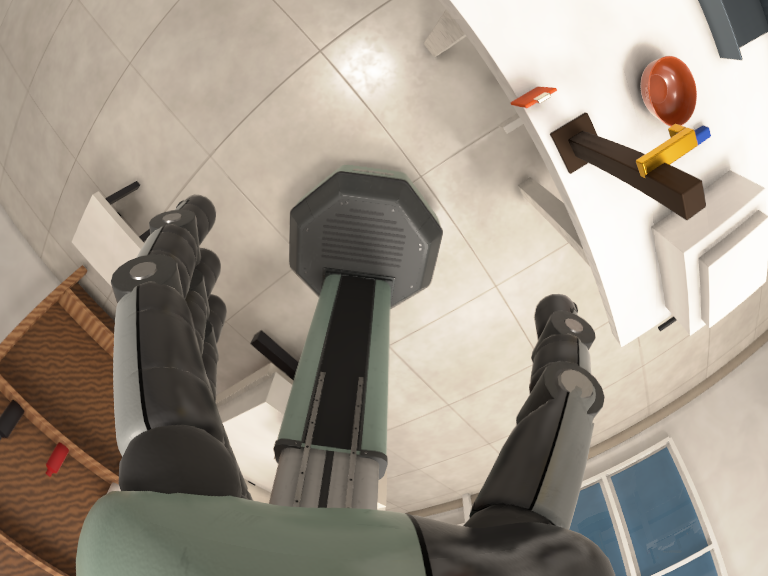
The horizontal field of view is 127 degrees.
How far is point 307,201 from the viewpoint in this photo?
1.109 meters

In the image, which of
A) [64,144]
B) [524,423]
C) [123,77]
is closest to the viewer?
[524,423]

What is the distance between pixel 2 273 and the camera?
1.179 m

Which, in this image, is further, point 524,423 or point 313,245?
point 313,245

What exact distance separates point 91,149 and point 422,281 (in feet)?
5.445

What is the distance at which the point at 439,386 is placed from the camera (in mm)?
1866

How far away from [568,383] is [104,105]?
71.67 inches

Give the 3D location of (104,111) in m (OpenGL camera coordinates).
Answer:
(-1.255, 0.793, -1.054)

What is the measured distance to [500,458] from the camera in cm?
7.4

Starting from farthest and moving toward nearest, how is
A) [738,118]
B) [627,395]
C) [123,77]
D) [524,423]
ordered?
[627,395] → [123,77] → [738,118] → [524,423]

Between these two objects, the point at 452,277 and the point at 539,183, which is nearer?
the point at 539,183

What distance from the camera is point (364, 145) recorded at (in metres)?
1.189

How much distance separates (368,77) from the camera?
1052 millimetres

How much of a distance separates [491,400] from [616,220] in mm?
1670

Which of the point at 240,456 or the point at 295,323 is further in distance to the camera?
the point at 295,323

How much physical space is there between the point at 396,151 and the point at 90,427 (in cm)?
200.1

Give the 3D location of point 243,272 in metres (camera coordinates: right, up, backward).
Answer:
(-0.643, 0.071, -1.499)

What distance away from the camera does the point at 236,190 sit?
1.287m

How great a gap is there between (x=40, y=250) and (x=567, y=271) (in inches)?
120.73

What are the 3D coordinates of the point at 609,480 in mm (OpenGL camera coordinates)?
(1760, -1502, -2012)

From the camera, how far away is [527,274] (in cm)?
146.0

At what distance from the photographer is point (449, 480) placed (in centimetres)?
252.9

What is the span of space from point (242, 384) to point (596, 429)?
8.139 ft
